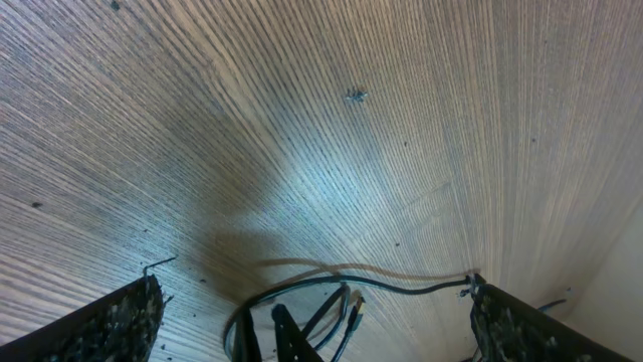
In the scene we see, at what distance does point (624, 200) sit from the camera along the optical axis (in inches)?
16.98

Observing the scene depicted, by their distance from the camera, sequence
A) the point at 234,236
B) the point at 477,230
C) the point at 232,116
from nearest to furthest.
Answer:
1. the point at 232,116
2. the point at 234,236
3. the point at 477,230

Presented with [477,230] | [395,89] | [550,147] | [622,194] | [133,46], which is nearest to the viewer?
[133,46]

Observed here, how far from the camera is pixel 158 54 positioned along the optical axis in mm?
122

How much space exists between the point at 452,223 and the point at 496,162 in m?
0.067

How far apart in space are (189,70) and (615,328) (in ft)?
3.173

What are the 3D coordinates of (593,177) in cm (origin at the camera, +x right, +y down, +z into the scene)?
(28.9, -0.5, 34.4)

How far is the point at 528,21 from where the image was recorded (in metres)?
0.178

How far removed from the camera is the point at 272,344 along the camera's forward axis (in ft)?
1.016

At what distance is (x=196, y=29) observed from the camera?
12.1cm

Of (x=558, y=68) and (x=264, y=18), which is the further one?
(x=558, y=68)

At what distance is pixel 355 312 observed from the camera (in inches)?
13.18

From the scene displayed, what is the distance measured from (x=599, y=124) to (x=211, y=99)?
319 mm

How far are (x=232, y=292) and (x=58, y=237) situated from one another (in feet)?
0.370

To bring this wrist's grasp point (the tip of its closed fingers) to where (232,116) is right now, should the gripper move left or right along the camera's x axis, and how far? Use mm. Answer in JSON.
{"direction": "left", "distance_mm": 40}

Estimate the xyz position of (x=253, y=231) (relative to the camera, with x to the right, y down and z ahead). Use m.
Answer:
(-0.042, 0.031, 0.202)

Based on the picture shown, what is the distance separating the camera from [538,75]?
8.24 inches

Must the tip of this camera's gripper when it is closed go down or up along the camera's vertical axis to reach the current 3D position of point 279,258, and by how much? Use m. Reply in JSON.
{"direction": "down", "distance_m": 0.020}

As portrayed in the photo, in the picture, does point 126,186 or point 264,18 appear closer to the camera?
point 264,18

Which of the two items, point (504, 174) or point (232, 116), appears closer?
point (232, 116)

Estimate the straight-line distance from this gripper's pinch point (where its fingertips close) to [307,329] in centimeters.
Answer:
24.8

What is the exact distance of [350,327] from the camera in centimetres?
35.5

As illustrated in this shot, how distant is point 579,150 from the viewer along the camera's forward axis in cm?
29.5

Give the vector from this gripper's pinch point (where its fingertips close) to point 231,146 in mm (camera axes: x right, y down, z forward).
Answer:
(-43, -51, 63)

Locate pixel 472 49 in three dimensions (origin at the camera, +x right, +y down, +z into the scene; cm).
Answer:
(8.2, -7.2, 17.6)

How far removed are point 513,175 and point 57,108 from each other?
30.8 centimetres

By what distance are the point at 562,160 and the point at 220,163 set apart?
301 mm
